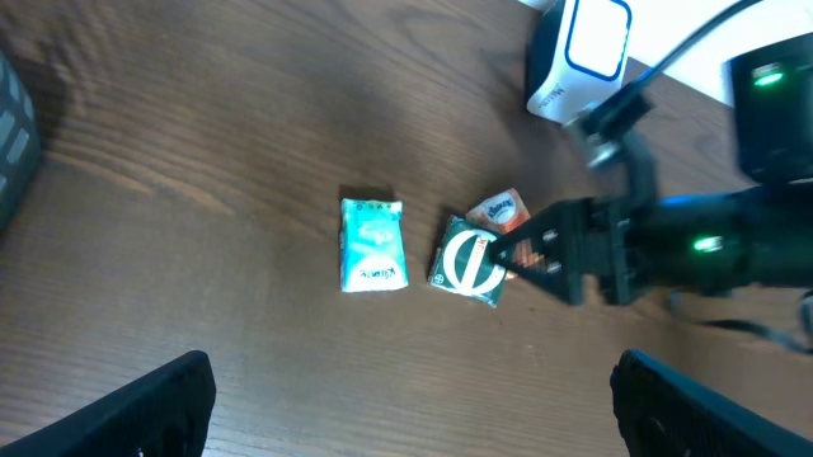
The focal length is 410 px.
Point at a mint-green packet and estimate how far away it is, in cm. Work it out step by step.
Position in the image: (374, 259)
Opposite edges: (374, 201), (374, 290)
Size in pixels = 290 - 201 = 89 px
Real size ≈ 7.3 cm
Distance from the camera = focal length · real size / size in pixels = 410 · 7.3 / 89 = 33.6 cm
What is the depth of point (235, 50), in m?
0.365
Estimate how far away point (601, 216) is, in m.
0.244
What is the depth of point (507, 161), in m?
0.441
